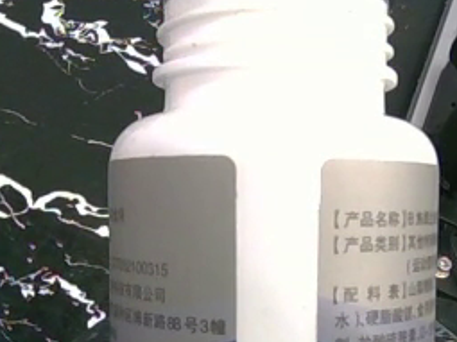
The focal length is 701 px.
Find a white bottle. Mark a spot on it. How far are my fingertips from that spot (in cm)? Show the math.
Where the fingertips would meet: pixel (271, 321), depth ≈ 14.9 cm
White bottle: pixel (269, 332), depth ≈ 9.1 cm
Forward = object depth - fingertip depth = 9.1 - 14.9 = -5.8 cm
Right of the fingertips ≈ 0.1 cm
Down from the fingertips ≈ -0.6 cm
Distance = sqrt(forward^2 + right^2 + down^2) = sqrt((-5.8)^2 + 0.1^2 + (-0.6)^2) = 5.8 cm
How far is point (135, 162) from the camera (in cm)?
9.9
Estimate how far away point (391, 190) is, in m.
0.10
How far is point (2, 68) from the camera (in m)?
0.43
